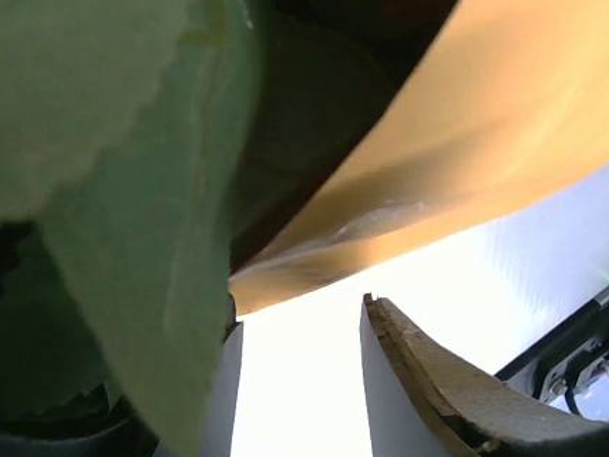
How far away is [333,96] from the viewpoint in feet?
0.33

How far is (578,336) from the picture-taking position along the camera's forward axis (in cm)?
38.9

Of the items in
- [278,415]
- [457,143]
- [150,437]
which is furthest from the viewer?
[278,415]

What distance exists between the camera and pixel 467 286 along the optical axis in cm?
26.3

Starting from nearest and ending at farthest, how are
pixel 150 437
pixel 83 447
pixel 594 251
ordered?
pixel 83 447, pixel 150 437, pixel 594 251

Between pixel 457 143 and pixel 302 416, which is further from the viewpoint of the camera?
pixel 302 416

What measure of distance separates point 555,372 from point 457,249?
0.709 ft

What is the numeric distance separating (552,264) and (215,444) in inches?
10.11

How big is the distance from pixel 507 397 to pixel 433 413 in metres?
0.01

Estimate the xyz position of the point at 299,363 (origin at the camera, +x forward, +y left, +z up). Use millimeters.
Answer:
(220, 2, -53)

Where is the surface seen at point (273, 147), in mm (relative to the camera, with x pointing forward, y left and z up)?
(99, 5, 14)

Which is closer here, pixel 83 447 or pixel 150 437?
pixel 83 447

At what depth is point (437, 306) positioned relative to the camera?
25.8 cm

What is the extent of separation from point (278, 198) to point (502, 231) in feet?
0.59

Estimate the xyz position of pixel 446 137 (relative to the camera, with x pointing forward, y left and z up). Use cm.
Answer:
(9.4, -2.4, 1.5)

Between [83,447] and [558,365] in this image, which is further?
[558,365]

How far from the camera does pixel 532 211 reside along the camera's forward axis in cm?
25.8

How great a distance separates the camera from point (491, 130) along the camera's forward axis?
0.10 metres

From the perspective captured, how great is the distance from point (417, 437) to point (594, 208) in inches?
10.43

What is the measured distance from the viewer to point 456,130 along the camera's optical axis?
0.305ft

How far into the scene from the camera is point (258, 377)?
0.21 m

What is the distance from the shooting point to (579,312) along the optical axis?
15.15 inches

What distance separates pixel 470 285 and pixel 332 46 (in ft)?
0.62
